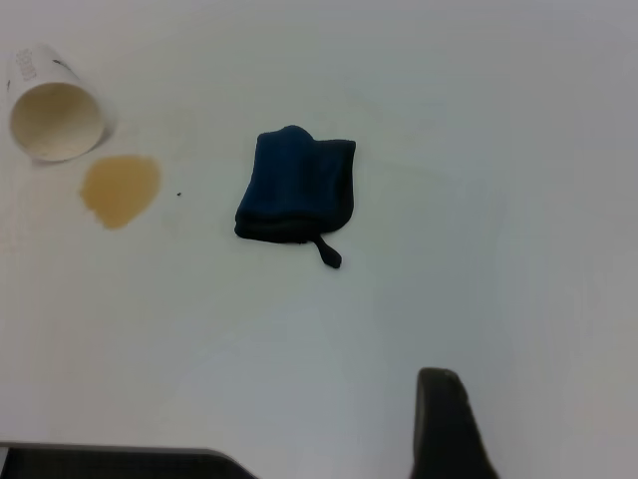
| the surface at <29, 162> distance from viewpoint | 63 cm |
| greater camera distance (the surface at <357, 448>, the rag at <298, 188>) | the rag at <298, 188> |
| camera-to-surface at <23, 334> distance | 52 cm |
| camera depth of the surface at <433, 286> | 51 cm |
